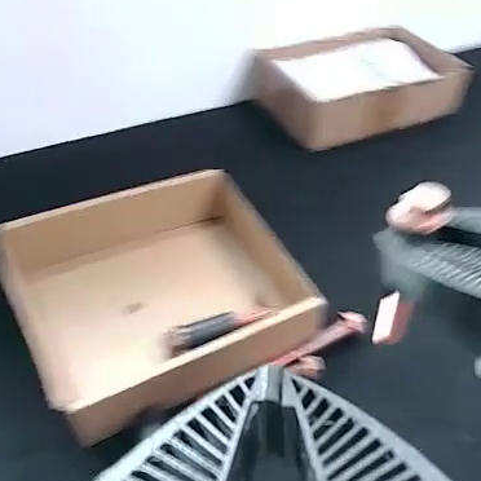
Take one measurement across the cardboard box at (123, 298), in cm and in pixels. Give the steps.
Real size ≈ 16.2 cm
Edges: (27, 343), (269, 231)
Size in the image = √((269 - 27)² + (343 - 231)²) = 267 px
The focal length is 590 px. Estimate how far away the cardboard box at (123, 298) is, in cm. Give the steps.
Distance = focal length · real size / size in the image = 590 · 16.2 / 267 = 35.8 cm
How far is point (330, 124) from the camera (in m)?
0.527
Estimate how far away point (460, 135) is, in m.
0.601
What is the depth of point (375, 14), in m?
0.614
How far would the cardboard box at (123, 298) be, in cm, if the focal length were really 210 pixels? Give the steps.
Distance = focal length · real size / size in the image = 210 · 16.2 / 267 = 12.7 cm
